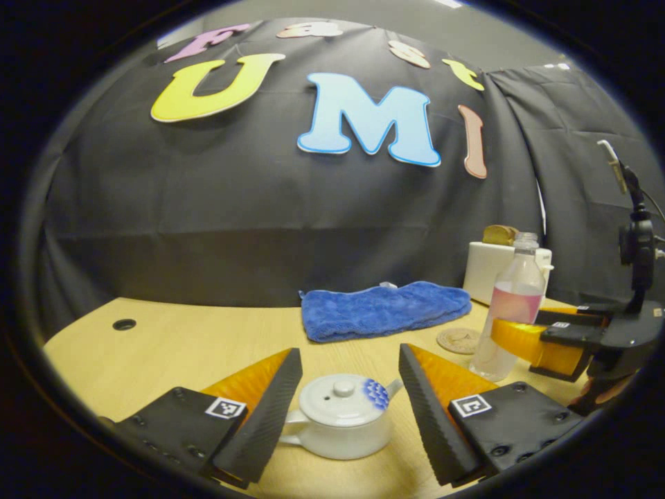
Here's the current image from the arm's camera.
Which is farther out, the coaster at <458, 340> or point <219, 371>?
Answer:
coaster at <458, 340>
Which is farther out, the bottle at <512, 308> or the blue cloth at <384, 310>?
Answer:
blue cloth
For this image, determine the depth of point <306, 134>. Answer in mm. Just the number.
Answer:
452
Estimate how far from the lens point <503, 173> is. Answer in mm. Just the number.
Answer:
566
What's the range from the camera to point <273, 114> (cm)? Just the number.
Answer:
42.6
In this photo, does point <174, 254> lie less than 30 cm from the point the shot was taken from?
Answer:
No
